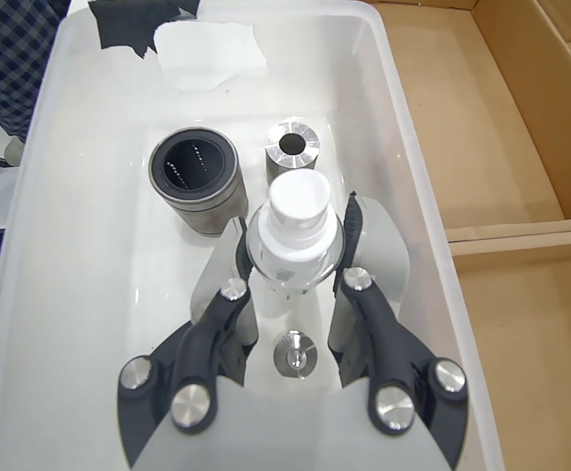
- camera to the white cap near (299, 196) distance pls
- Approximately 81 mm
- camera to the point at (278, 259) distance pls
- Approximately 94 mm
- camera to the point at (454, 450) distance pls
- Approximately 56 mm
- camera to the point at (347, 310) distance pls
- Approximately 87 mm
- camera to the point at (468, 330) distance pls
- Approximately 110 mm
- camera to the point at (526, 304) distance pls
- Approximately 205 mm
